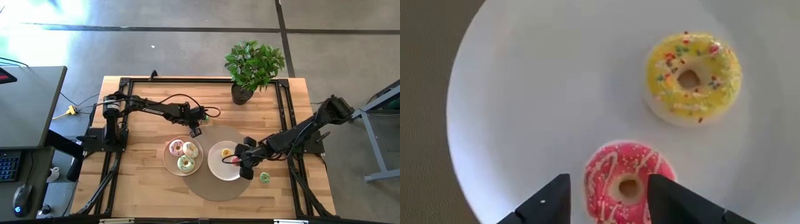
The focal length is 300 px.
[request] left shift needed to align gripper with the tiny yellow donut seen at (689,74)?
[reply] no
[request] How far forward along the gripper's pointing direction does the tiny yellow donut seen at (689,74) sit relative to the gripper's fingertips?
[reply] roughly 52 millimetres
